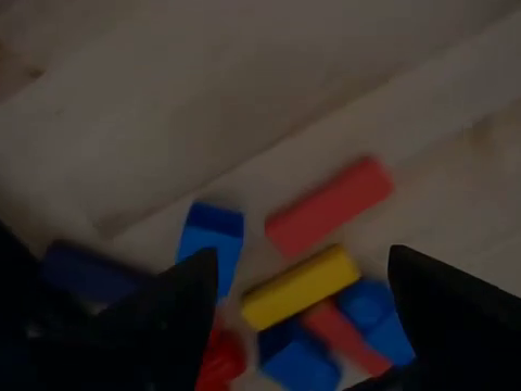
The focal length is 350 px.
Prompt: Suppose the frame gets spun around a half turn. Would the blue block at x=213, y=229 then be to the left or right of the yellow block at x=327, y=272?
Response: right

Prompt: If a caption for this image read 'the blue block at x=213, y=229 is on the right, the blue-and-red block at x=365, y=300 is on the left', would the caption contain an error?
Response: yes

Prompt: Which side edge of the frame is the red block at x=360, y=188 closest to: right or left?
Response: right

